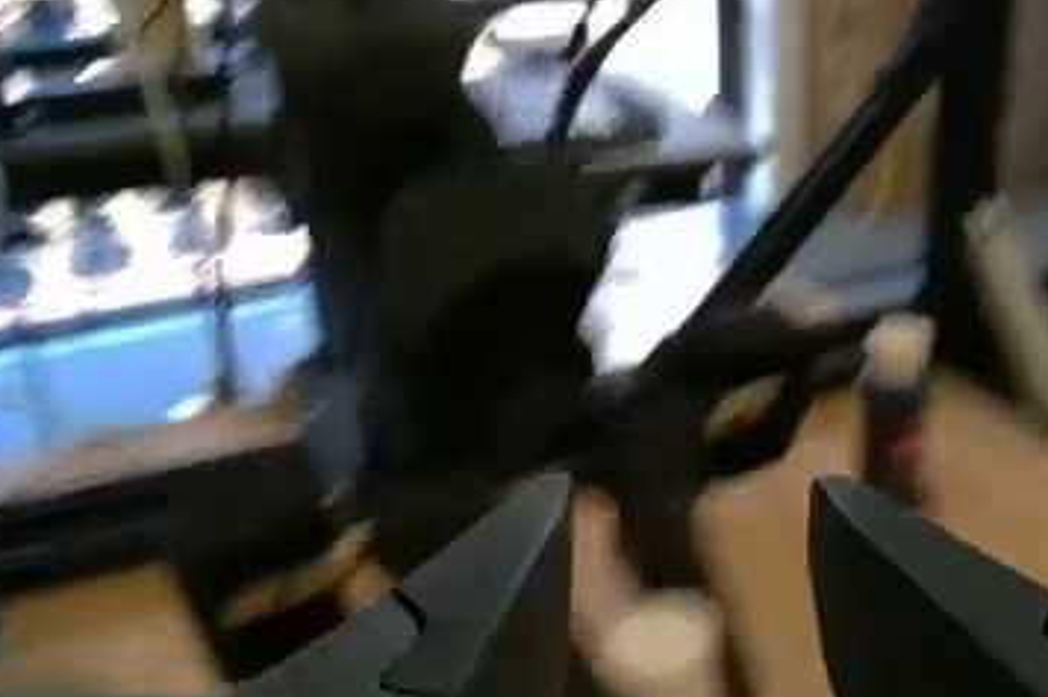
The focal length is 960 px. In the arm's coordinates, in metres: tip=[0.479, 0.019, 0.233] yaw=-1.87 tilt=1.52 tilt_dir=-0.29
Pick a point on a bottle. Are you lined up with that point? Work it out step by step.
Bottle: at (896, 374)
Going straight down, the gripper lands: below the image
Error right in the image ≈ 0.123 m
Error up in the image ≈ 0.345 m
Image right, in the arm's axes = (cos(yaw), sin(yaw)) = (cos(-1.87), sin(-1.87)) = (-0.295, -0.956)
Image up, in the arm's axes = (-sin(yaw), cos(yaw)) = (0.956, -0.295)
Move = error right · image right + error up · image up = 0.123 · (-0.295, -0.956) + 0.345 · (0.956, -0.295) = (0.294, -0.219) m
New position = tip + move = (0.479, 0.019) + (0.294, -0.219) = (0.773, -0.200) m
Length of the move = √(0.294² + (-0.219)²) = 0.367 m
Lined up (within 0.02 m)? 0.367 ≥ 0.02, so no
